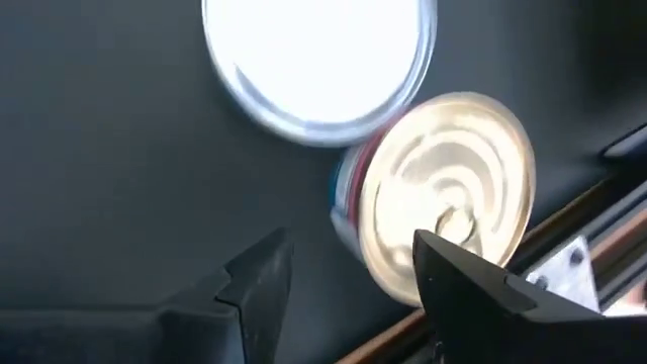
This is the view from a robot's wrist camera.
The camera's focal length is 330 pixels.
Give the straight-line distance between the gold lid at pixel (445, 192) and the tool tip. In centimetres, please. Round it.
Answer:
5
